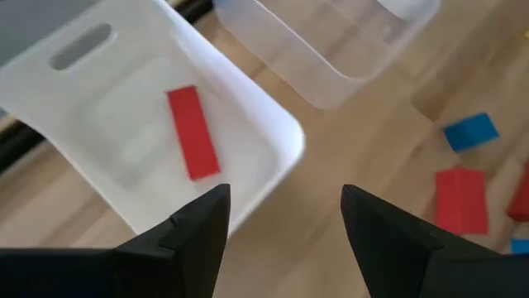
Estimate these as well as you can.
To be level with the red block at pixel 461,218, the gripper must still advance 112 mm.
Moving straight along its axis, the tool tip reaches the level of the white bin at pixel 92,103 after 166 mm.
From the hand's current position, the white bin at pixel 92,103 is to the left.
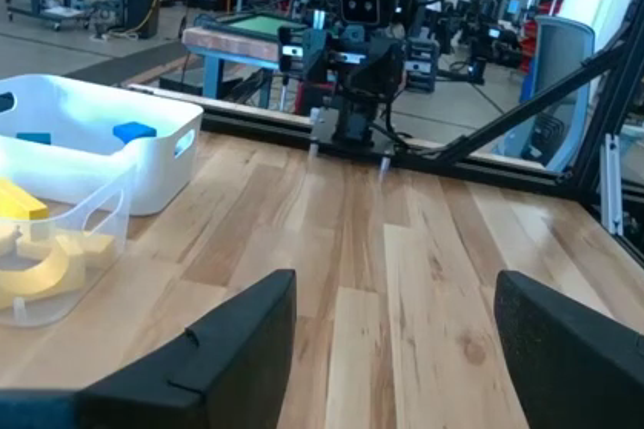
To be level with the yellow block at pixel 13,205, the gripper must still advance 256 mm.
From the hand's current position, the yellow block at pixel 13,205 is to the left.
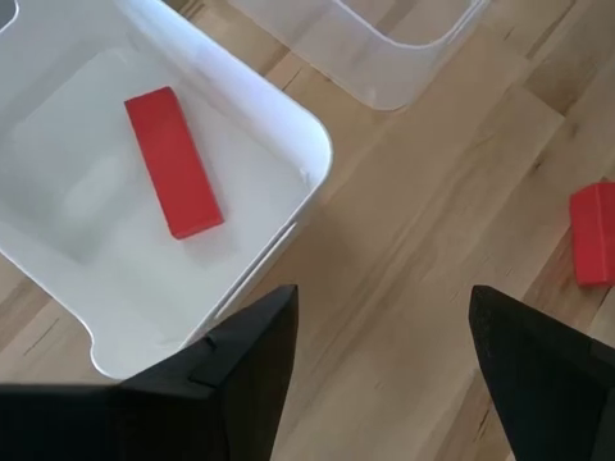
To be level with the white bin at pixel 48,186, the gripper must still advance 147 mm.
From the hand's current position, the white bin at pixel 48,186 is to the left.
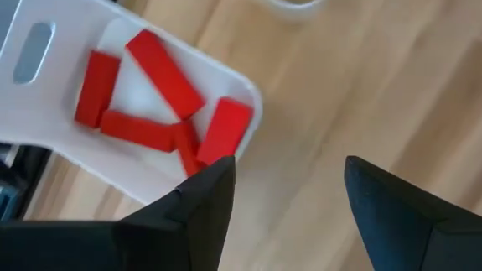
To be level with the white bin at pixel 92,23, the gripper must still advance 176 mm.
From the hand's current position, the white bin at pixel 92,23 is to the left.
